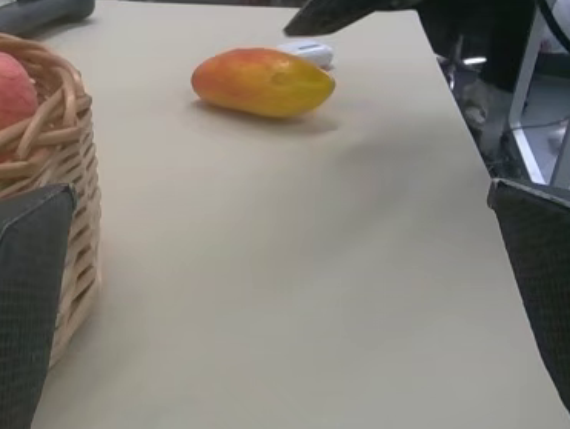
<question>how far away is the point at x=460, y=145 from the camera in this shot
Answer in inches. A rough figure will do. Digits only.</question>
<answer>18</answer>
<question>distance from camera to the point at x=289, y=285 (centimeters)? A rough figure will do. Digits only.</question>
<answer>30</answer>
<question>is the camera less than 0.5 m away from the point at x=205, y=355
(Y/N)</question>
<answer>Y</answer>
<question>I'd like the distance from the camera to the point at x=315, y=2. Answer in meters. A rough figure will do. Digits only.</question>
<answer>0.43</answer>
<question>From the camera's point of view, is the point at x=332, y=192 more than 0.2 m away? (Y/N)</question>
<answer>Y</answer>
